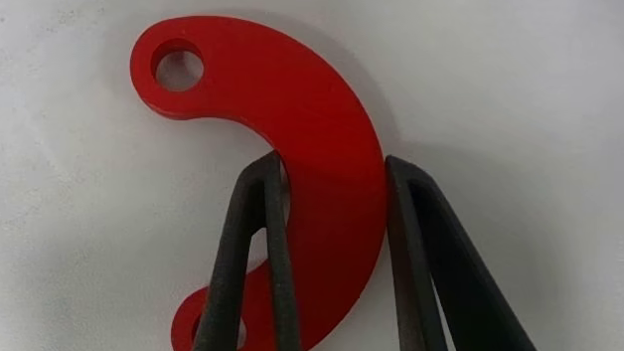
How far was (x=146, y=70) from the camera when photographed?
0.121 m

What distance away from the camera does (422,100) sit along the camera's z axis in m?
0.131

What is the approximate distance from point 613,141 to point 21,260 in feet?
0.398

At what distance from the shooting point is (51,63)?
0.421 ft

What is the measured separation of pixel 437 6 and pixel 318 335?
0.229 feet

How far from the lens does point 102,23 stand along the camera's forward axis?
0.425ft

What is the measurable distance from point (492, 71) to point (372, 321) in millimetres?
56

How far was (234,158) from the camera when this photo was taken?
0.128 metres

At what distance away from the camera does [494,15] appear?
13.3cm

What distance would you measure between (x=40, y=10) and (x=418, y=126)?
8.0cm

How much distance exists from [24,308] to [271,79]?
67 mm

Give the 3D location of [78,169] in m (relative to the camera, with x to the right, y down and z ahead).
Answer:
(-0.047, -0.001, 0.127)

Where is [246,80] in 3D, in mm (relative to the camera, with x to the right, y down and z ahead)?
(-12, -17, 117)

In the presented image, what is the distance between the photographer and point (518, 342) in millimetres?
83

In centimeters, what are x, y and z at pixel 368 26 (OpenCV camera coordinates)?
(1.1, -3.0, 13.2)

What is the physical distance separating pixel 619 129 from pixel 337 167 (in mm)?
60

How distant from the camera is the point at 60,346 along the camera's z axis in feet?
0.405

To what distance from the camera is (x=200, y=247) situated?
12.6 cm
